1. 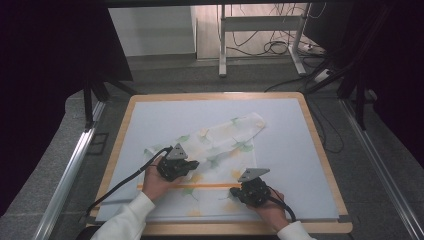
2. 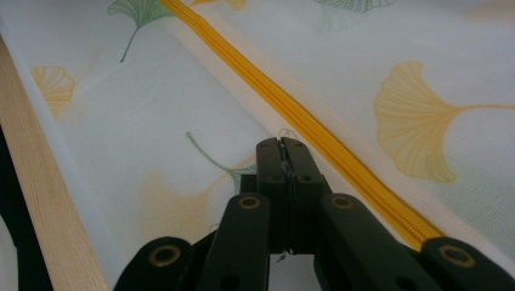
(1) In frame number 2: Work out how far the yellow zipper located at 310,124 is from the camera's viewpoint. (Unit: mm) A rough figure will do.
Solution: Looks like 119 mm.
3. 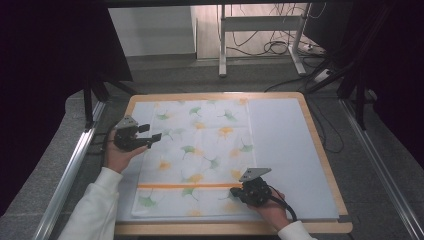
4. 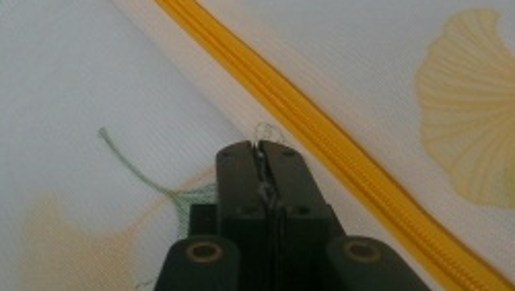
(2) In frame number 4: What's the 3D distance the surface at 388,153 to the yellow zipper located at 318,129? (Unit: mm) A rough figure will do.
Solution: Approximately 18 mm.
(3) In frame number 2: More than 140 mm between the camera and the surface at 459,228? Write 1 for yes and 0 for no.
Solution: 0
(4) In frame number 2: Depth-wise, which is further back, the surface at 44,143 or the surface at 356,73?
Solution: The surface at 44,143, I'd say.
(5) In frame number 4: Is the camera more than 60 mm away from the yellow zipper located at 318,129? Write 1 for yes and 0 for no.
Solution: 1
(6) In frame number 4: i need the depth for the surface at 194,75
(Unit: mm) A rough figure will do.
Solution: About 130 mm from the camera.
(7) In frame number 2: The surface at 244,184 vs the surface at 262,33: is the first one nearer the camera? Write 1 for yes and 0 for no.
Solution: 1
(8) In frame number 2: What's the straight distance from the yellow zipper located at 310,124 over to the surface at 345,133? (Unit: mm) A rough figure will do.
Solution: Approximately 16 mm.
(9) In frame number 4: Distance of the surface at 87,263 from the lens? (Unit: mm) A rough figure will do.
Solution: Estimated at 109 mm.
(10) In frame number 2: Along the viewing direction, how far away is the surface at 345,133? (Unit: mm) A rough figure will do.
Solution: Depth: 114 mm.
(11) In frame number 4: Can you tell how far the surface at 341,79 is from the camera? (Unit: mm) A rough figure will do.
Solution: About 125 mm from the camera.
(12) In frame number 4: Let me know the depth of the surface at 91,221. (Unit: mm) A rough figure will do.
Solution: 114 mm from the camera.
